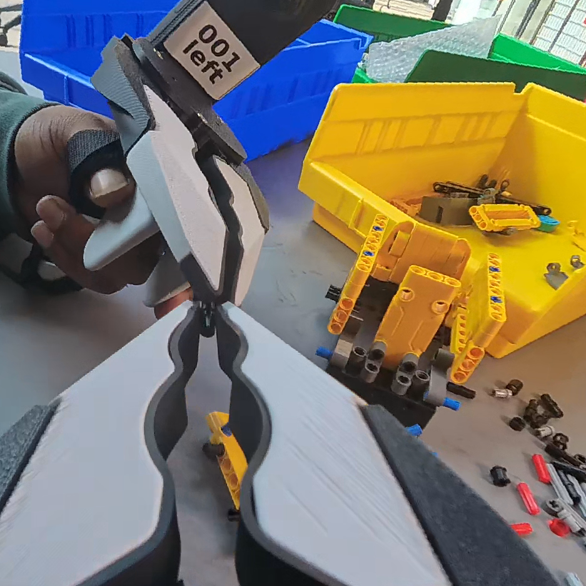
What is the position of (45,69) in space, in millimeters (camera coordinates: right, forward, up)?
(-218, 439, 191)

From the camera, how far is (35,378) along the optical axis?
0.749 ft

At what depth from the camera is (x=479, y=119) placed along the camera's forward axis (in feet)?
1.78

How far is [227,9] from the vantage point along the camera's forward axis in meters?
0.24

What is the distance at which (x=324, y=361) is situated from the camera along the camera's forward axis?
30.1 cm

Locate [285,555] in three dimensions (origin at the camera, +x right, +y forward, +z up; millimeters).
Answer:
(-1, 65, -36)

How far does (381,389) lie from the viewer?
0.26m

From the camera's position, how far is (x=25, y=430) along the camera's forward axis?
0.263 ft

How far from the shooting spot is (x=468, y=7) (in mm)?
5567

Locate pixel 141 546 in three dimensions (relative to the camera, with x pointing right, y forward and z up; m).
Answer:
(-0.021, 0.063, -0.035)

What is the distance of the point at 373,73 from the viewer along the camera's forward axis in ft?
2.13

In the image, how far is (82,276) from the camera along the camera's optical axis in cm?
24.3
